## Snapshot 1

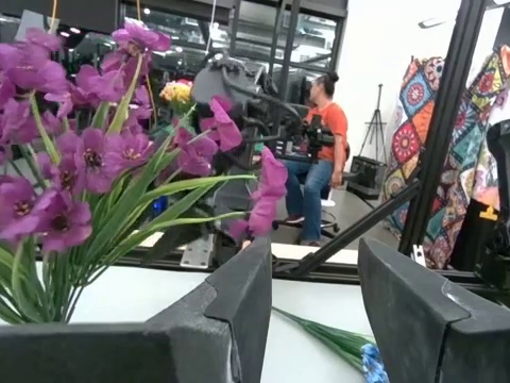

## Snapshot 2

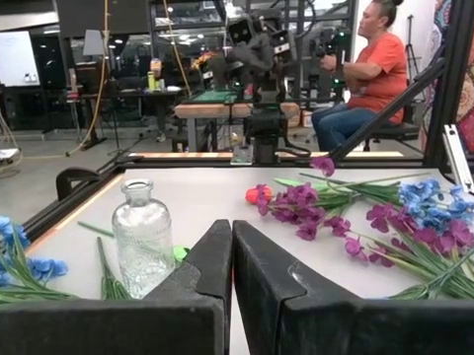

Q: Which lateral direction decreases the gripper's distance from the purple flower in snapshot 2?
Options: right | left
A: right
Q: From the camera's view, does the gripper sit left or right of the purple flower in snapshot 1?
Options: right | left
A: right
